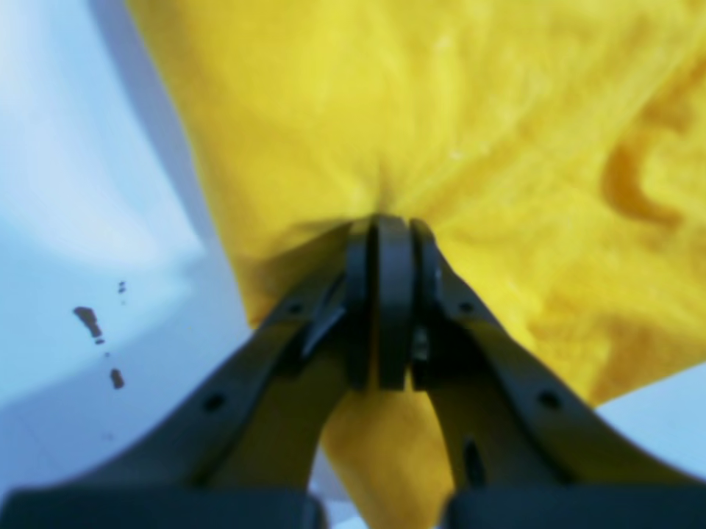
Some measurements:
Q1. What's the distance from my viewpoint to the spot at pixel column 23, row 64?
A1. Estimated at 9.9 centimeters.

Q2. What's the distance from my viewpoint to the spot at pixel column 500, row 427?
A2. Estimated at 6.3 centimeters.

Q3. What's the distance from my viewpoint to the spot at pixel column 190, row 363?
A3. Estimated at 11.0 centimeters.

